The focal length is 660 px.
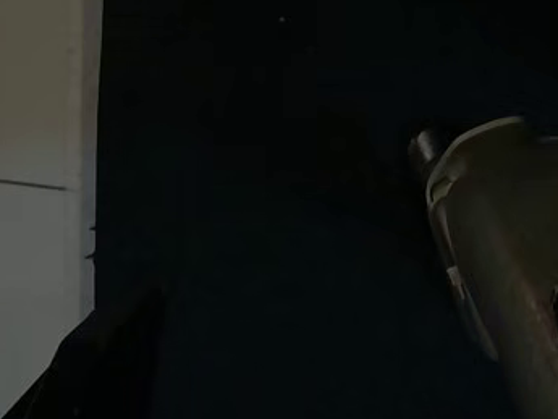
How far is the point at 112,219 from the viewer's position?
63.8 centimetres

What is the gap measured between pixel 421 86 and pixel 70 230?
1.179 feet

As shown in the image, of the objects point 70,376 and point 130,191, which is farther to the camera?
point 130,191

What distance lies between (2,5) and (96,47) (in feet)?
0.313

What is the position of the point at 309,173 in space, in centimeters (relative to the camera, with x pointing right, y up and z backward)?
(2.8, 3.2, -59.9)

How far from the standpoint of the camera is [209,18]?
1.936 ft

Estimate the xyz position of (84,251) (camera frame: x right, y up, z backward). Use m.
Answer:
(-0.189, -0.042, -0.652)

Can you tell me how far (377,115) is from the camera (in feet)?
1.907

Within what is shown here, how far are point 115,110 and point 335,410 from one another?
0.351 meters

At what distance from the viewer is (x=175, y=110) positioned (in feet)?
1.998

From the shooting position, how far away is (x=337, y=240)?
0.604m

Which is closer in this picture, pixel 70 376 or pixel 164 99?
pixel 70 376

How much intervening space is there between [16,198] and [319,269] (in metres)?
0.304

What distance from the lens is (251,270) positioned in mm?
623

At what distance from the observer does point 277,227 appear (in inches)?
24.08

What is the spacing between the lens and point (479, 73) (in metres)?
0.564

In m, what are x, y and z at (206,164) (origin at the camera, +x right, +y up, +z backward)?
(-0.067, 0.041, -0.613)

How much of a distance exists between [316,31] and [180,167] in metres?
0.173

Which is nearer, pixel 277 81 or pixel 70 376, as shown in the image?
pixel 70 376

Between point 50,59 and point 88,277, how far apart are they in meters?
0.208

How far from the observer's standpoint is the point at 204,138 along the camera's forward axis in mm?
609
